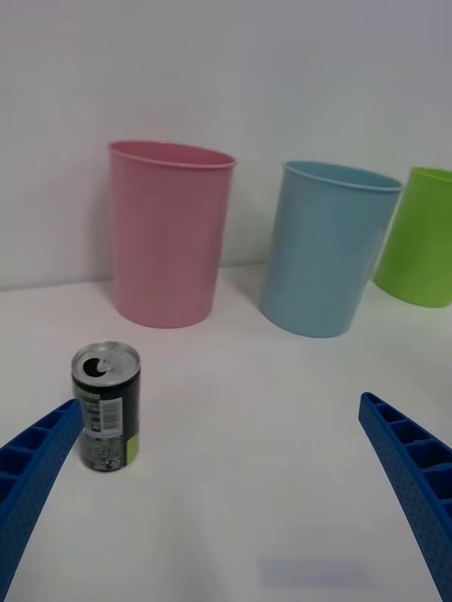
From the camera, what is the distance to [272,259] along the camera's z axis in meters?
0.556

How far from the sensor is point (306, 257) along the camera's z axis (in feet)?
1.634

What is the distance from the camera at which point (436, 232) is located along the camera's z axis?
62.6cm

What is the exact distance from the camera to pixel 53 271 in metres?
0.582

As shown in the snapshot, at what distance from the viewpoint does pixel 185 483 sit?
0.318m

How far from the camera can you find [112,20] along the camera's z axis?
457 millimetres

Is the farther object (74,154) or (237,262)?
(237,262)

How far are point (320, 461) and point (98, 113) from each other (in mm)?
510

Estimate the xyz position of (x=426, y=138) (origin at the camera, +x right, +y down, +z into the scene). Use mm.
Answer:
(430, -351, 783)

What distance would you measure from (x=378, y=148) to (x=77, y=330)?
660 mm

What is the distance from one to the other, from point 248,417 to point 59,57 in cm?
48.7

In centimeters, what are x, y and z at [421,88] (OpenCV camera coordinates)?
(38.3, -41.7, 71.3)

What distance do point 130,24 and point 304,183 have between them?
0.301 metres

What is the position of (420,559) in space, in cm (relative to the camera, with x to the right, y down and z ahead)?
(15.3, 20.0, 28.6)

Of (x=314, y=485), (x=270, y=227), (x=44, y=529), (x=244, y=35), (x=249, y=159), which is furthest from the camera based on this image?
(x=270, y=227)

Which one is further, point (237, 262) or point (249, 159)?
point (237, 262)

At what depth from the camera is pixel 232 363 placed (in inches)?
18.66

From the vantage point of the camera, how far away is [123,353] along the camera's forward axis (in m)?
0.305

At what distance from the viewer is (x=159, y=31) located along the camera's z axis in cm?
48.3

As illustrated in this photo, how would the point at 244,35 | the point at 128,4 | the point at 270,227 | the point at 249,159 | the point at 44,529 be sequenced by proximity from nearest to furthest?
the point at 44,529, the point at 128,4, the point at 244,35, the point at 249,159, the point at 270,227

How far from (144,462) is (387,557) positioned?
21.1cm

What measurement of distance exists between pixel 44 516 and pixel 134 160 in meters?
0.355

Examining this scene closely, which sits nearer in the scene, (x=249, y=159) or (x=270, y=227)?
(x=249, y=159)
